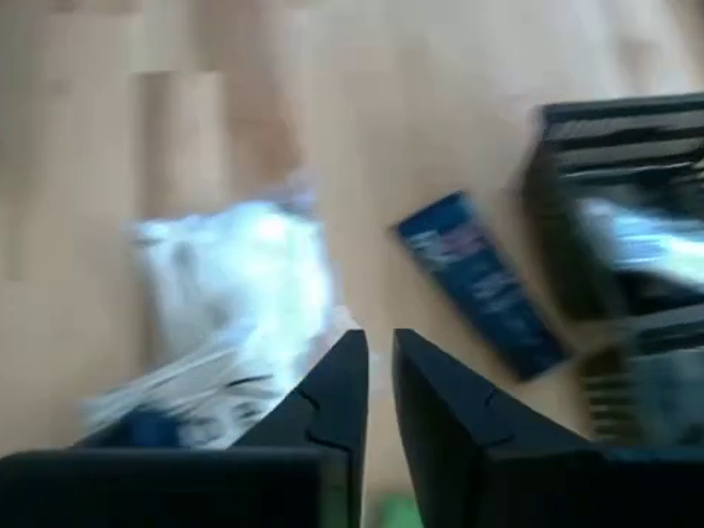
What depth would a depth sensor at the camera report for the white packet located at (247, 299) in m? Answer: Roughly 0.202 m from the viewpoint.
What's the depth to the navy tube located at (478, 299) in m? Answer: The navy tube located at (478, 299) sits about 0.237 m away.
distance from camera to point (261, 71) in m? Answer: Roughly 0.269 m.
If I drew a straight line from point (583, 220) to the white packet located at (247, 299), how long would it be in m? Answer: That's roughly 0.160 m.
